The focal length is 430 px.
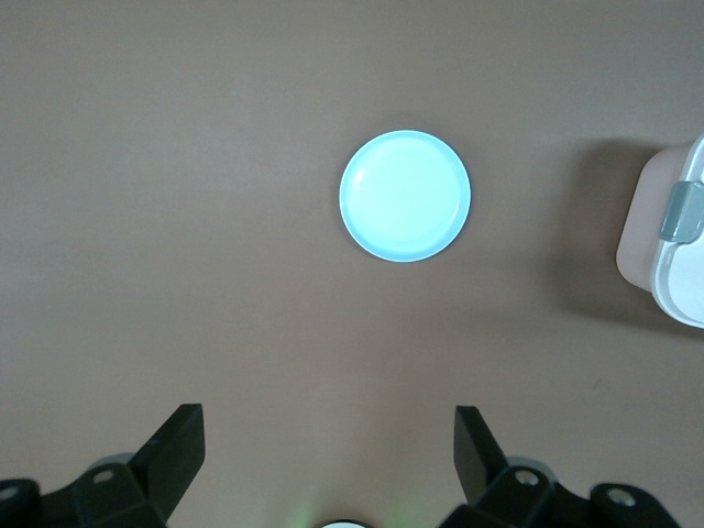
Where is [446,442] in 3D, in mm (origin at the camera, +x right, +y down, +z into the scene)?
(146, 280, 684)

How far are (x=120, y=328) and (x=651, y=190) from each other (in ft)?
2.635

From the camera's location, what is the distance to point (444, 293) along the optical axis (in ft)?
2.111

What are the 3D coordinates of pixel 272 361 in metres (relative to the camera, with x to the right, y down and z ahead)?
(-0.134, 0.149, 0.684)

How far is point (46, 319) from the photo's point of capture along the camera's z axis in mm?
702

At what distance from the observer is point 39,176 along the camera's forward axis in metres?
0.662

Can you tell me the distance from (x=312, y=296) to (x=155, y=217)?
0.897 ft

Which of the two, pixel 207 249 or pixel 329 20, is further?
pixel 207 249

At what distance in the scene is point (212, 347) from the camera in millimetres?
687

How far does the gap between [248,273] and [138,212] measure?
0.642 ft

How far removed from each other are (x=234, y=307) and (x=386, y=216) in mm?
278

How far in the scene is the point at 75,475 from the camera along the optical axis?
29.50 inches

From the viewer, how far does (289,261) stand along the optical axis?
65.4 centimetres

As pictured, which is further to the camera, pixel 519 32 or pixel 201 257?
pixel 201 257

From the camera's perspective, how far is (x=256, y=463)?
717 mm

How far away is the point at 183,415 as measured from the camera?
0.459 feet
